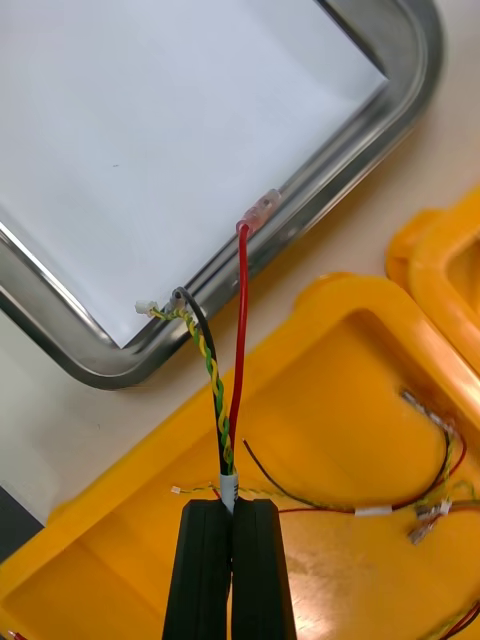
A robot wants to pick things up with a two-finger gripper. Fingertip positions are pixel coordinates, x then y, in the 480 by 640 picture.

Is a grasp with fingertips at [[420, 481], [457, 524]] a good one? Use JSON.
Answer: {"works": true}

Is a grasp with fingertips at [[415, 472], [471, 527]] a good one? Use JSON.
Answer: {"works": true}

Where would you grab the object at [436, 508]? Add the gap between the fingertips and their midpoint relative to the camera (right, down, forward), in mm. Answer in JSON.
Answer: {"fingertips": [[420, 480], [457, 525]], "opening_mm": 41, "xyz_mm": [134, 119, 252]}

